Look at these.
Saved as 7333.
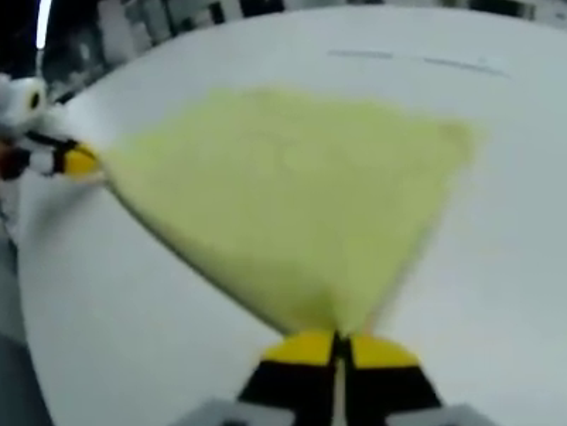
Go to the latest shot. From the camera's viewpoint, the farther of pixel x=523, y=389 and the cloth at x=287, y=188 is the cloth at x=287, y=188.
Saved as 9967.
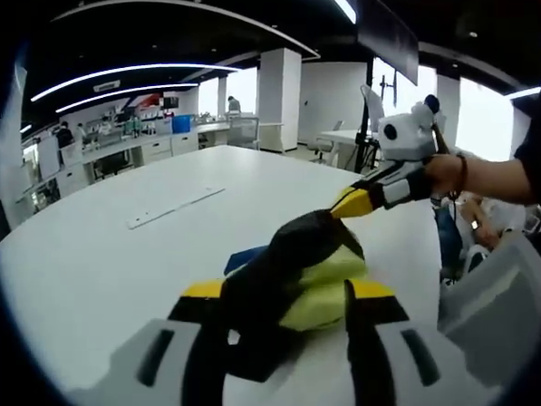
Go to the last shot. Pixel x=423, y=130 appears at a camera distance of 170 mm.
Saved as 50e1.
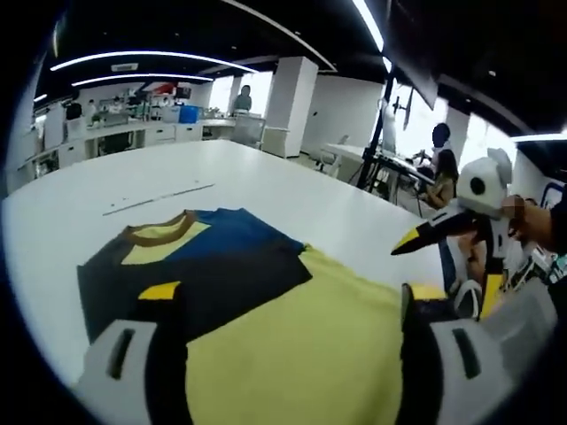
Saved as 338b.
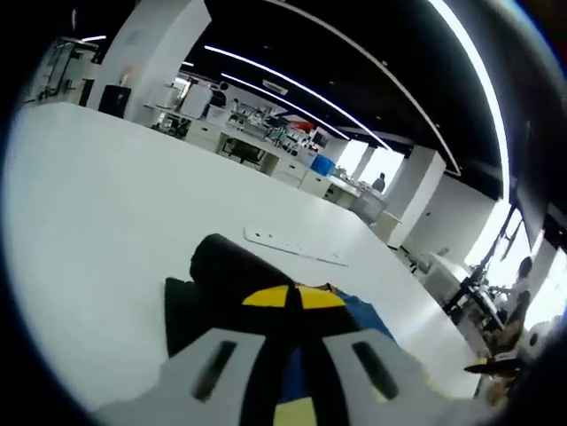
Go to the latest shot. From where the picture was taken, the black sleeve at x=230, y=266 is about 145 mm away.
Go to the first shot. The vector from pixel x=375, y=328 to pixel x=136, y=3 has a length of 6173 mm.
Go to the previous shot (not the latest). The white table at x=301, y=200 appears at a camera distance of 469 mm.
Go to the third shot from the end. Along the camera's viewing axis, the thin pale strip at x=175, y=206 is 456 mm out.
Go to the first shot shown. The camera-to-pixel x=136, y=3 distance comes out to 4009 mm.
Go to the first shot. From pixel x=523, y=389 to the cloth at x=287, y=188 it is 188 mm.
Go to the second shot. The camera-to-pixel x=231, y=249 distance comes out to 322 mm.
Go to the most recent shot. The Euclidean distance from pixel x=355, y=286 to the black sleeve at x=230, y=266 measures 357 mm.
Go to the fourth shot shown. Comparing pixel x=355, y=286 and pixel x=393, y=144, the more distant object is pixel x=393, y=144.
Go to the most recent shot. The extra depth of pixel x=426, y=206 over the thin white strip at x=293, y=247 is 3633 mm.
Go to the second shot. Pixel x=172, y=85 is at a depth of 5067 mm.
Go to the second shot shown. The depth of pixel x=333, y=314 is 157 mm.
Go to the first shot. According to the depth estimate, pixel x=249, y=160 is 253 mm from the camera.
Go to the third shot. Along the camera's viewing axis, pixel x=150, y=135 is 1554 mm out.
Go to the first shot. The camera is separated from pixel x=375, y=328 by 125 mm.
